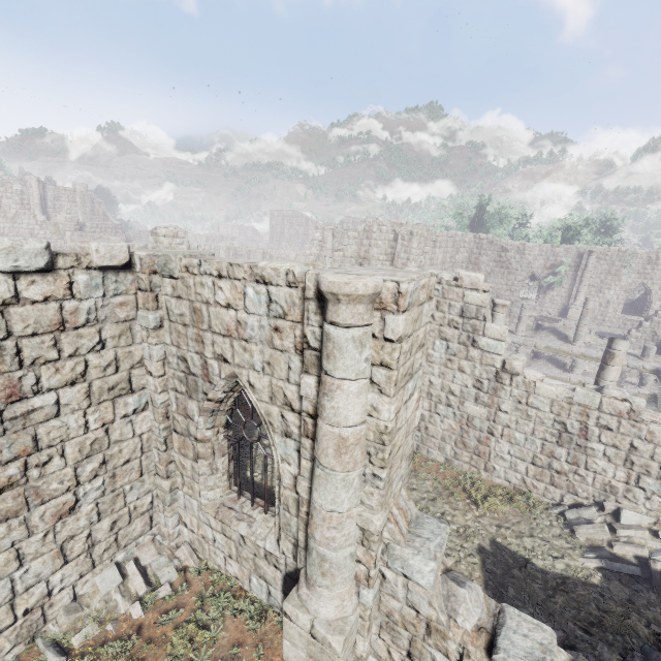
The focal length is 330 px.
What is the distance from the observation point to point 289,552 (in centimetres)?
577

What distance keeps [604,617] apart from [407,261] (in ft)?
55.0

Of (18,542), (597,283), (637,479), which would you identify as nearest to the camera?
(18,542)

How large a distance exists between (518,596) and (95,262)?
33.5ft

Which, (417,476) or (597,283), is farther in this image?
(597,283)

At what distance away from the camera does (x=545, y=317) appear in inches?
1148

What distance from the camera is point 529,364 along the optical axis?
18.5 metres

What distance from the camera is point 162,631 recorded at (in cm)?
597

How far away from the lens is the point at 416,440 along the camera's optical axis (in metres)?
11.3

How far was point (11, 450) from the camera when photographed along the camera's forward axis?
497cm

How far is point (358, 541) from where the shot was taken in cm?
457

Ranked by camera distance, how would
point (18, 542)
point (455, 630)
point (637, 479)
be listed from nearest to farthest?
point (455, 630), point (18, 542), point (637, 479)

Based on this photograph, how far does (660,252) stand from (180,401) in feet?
126

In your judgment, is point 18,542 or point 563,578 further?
point 563,578

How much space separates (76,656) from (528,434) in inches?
426

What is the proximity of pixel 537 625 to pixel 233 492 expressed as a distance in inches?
216

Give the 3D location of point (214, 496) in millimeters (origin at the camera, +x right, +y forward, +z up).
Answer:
(-2418, 6879, -3450)

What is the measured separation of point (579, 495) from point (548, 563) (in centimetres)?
236

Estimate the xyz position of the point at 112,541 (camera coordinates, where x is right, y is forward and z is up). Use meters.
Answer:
(-4.36, 6.60, -4.22)

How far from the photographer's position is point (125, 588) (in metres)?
6.53

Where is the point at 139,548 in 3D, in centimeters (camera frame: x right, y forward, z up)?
(-408, 708, -468)

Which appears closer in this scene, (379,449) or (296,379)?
(379,449)

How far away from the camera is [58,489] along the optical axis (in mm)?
5605
